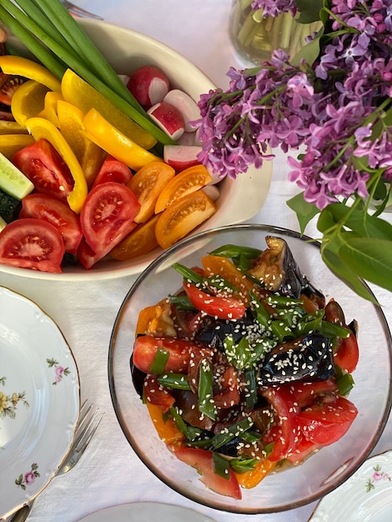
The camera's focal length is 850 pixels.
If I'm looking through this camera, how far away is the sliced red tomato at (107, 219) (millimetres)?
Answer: That's 656 millimetres.
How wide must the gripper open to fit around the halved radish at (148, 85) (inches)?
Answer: Around 1.2 inches, I'd say.
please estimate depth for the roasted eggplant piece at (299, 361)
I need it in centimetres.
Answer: Around 61.7 centimetres.
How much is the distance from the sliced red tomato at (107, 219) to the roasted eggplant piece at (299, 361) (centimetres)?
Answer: About 18.3 centimetres.
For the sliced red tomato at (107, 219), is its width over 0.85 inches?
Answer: Yep
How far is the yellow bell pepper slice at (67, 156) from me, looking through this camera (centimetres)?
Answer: Its depth is about 66.4 centimetres.
